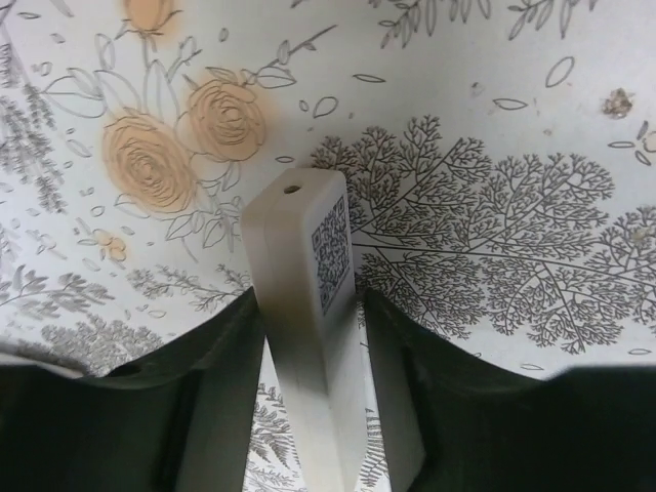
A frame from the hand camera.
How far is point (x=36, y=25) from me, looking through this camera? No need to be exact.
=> 5 in
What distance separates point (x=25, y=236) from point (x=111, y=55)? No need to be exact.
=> 5 in
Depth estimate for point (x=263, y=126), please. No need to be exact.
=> 5 in
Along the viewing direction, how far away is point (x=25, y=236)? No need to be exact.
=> 8 in
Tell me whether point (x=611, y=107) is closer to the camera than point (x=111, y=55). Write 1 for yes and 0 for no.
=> 1
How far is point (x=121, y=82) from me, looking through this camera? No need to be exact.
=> 5 in
